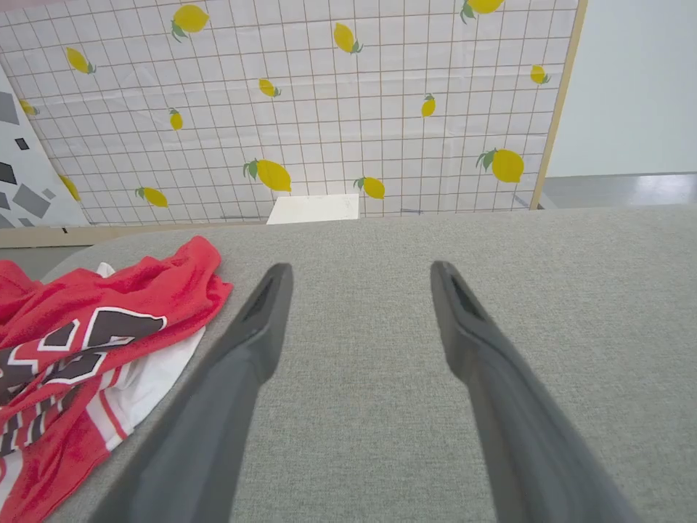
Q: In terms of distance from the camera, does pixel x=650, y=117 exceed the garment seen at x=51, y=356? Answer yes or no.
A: yes
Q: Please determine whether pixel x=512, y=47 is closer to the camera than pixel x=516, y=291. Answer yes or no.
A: no
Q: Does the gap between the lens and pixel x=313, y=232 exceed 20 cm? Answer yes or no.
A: yes
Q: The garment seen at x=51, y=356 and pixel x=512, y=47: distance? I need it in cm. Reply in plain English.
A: distance from the garment seen at x=51, y=356 to pixel x=512, y=47 is roughly 87 cm
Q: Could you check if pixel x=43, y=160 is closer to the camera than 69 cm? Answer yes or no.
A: no
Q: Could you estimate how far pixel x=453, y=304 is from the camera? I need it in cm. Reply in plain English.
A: The z-distance from the camera to pixel x=453, y=304 is 9 cm.
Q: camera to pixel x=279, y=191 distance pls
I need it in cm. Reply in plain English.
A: The picture puts pixel x=279, y=191 at a depth of 93 cm.
